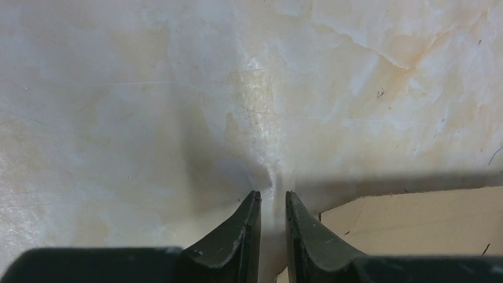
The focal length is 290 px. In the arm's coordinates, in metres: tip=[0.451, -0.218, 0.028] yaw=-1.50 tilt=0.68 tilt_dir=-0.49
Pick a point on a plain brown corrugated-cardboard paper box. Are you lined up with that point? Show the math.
Plain brown corrugated-cardboard paper box: pixel (487, 220)
Spot straight below the gripper: (265, 191)
Gap right in the picture ≈ 0.223 m
Gap up in the picture ≈ -0.067 m
Picture right, in the arm's axes = (cos(yaw), sin(yaw)) = (cos(-1.50), sin(-1.50)) = (0.071, -0.997)
Picture up, in the arm's axes = (-sin(yaw), cos(yaw)) = (0.997, 0.071)
Move = gap right * picture right + gap up * picture up = 0.223 * (0.071, -0.997) + (-0.067) * (0.997, 0.071) = (-0.051, -0.227) m
Target = tip + move = (0.451, -0.218) + (-0.051, -0.227) = (0.400, -0.445) m
Length of the move = sqrt((-0.051)^2 + (-0.227)^2) = 0.233 m
Lined up (within 0.02 m)? 0.233 >= 0.02, so no
